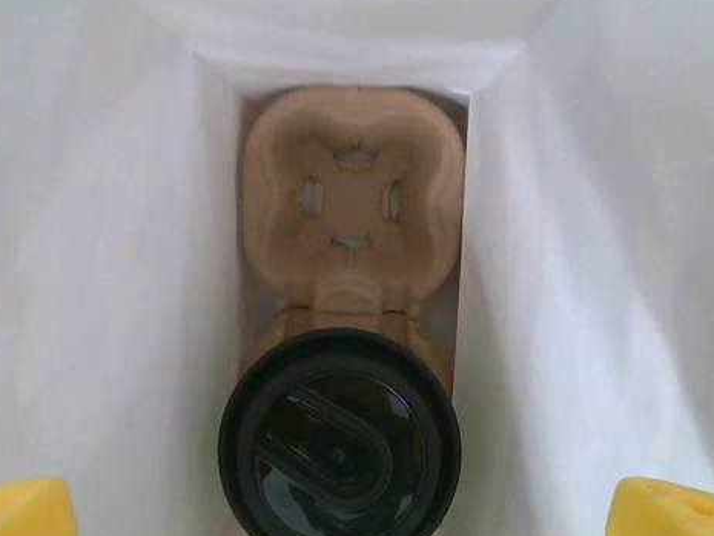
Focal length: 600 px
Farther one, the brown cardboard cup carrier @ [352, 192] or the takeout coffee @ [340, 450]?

The brown cardboard cup carrier

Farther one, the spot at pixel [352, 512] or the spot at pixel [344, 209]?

The spot at pixel [344, 209]

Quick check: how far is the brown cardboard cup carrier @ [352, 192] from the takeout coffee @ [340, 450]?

Approx. 15.1 centimeters

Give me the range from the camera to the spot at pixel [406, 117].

Approx. 28.1 centimeters

